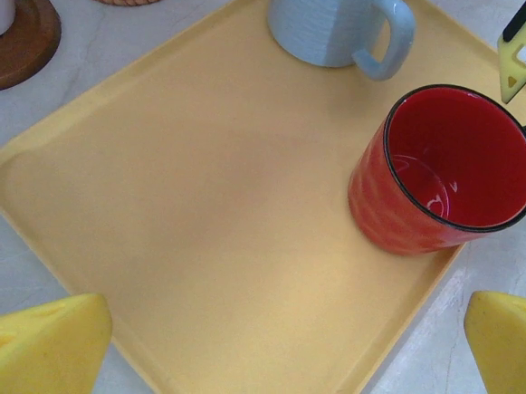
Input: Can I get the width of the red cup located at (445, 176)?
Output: The red cup located at (445, 176) measures 87 millimeters across.
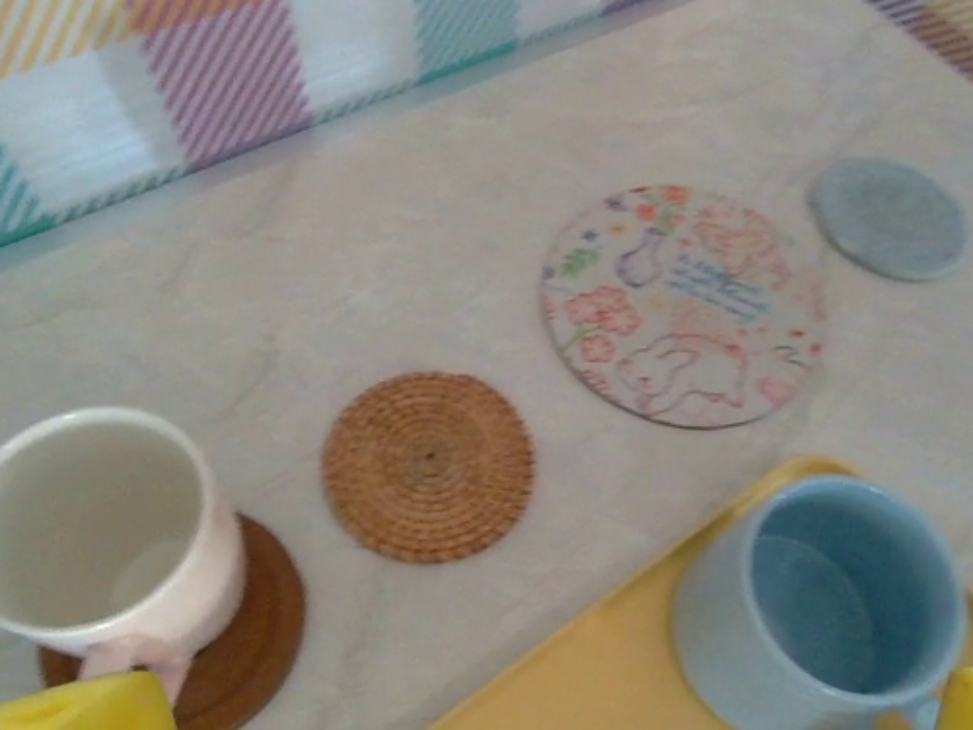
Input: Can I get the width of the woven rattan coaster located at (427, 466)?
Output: The woven rattan coaster located at (427, 466) measures 105 millimeters across.
